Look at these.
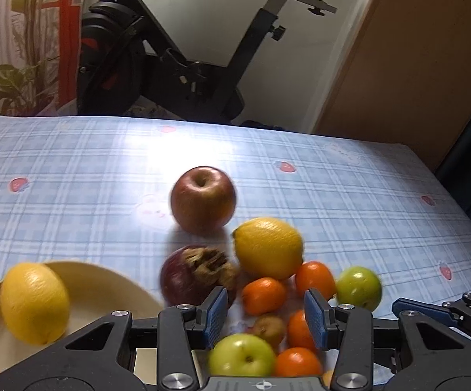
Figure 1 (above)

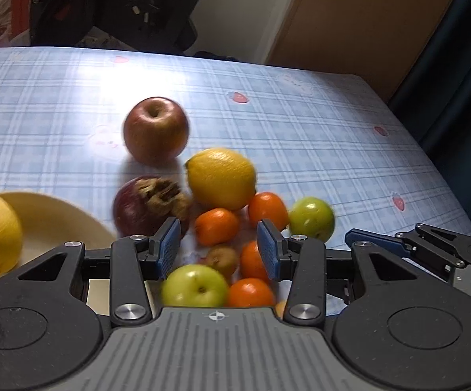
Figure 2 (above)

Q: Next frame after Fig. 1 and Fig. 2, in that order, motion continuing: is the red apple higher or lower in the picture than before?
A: Higher
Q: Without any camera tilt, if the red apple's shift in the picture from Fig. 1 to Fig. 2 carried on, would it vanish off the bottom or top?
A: Top
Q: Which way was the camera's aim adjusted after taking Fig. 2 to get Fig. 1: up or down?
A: Up
